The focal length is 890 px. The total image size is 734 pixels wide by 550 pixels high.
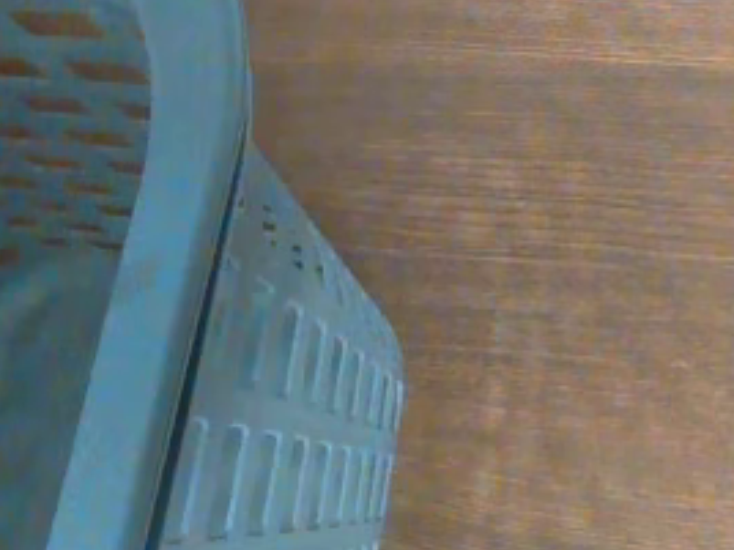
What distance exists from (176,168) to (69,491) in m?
0.057

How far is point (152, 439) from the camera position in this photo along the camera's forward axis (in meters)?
0.151

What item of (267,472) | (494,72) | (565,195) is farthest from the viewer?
(494,72)

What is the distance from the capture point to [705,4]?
432 mm

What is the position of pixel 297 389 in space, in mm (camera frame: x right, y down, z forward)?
(-19, 33, 261)

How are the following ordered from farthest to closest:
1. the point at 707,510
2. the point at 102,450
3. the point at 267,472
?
the point at 707,510
the point at 267,472
the point at 102,450

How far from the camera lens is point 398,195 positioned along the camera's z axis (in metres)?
0.462

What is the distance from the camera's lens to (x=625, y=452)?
38.9cm

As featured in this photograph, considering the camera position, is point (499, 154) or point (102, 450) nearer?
point (102, 450)

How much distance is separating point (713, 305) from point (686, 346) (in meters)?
0.023

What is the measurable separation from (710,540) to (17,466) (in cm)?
33.0

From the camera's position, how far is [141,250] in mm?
159

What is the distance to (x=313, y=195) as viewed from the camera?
0.478m

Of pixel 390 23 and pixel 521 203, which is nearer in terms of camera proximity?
pixel 521 203

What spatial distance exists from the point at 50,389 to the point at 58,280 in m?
0.055

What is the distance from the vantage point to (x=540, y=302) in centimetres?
42.1

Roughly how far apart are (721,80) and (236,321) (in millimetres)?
310

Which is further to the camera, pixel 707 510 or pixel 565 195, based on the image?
pixel 565 195

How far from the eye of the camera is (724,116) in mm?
413

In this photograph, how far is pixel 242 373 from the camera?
0.216 metres

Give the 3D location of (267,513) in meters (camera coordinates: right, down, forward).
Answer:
(-0.026, 0.064, 0.244)

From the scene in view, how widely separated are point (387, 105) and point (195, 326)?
1.110 ft

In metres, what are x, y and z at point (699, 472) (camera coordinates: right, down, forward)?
(0.147, 0.088, 0.375)
